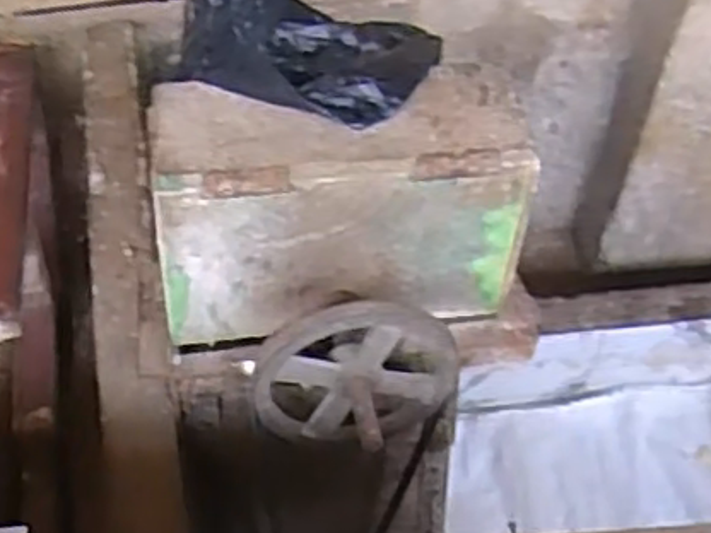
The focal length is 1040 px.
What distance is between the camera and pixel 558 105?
1915 millimetres

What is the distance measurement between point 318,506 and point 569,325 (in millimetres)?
695

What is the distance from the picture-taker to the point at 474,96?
0.991 m

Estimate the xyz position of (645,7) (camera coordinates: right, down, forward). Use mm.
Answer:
(488, -437, 1809)

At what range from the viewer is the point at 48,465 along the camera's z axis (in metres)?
1.199

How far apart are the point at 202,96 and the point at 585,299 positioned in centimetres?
98.2

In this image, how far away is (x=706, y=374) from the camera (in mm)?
1837

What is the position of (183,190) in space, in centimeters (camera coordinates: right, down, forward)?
(-15.1, -6.7, 91.3)

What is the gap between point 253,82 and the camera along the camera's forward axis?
943mm

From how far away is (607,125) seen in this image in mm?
1961

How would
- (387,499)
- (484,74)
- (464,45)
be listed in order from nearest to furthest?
(484,74) < (387,499) < (464,45)

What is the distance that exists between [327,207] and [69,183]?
73.7cm

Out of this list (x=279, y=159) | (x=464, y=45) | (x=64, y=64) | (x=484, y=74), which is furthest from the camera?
(x=464, y=45)

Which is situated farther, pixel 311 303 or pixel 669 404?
pixel 669 404

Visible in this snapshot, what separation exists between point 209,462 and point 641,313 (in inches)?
35.39

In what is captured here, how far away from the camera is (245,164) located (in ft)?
2.991

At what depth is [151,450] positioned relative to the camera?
105.8cm

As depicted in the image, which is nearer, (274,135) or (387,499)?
(274,135)

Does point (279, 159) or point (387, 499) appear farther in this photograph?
point (387, 499)

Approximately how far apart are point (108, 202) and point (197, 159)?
410mm

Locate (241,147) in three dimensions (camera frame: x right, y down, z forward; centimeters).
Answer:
(-10.1, -10.5, 92.2)

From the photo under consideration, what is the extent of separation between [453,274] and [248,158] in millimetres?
269

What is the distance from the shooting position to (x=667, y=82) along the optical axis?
1751 millimetres
